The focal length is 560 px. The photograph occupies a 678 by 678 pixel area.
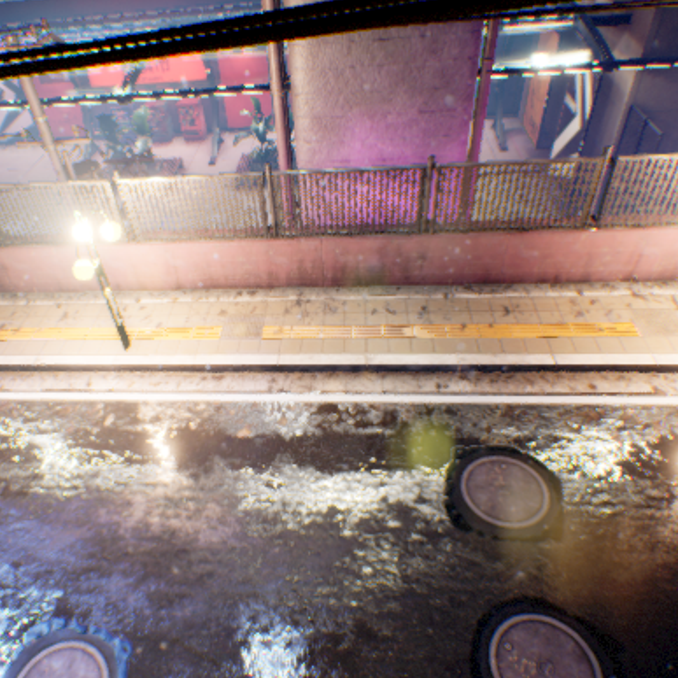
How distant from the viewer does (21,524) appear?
271 inches

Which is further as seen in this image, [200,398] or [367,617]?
[200,398]

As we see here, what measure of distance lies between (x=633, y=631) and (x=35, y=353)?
917cm

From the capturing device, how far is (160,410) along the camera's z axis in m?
8.35

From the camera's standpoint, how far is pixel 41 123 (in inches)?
405

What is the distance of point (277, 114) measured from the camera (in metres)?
10.2

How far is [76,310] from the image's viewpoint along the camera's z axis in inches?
391

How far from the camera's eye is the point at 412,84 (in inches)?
375

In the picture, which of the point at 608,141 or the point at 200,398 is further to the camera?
the point at 608,141

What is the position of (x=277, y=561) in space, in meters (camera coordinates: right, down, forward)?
(-0.76, 2.65, 6.54)

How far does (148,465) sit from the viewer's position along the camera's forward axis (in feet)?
24.9

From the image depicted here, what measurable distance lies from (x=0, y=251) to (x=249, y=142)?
22824 mm

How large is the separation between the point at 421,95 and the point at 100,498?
805 cm

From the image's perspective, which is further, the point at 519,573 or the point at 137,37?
the point at 519,573

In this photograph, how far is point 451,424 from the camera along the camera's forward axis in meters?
8.10

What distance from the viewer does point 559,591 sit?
6.33 metres

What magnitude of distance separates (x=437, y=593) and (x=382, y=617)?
676 mm

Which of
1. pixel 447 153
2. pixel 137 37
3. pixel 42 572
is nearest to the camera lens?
pixel 137 37

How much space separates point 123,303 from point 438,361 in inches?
226

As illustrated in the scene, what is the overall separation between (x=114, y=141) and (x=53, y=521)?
23374 mm

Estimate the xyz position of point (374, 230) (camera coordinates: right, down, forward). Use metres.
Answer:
(0.52, -1.77, 9.40)

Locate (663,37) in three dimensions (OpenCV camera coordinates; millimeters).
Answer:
(9397, -8838, 17950)

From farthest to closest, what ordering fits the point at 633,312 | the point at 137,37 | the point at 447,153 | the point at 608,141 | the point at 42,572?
the point at 608,141 → the point at 447,153 → the point at 633,312 → the point at 42,572 → the point at 137,37
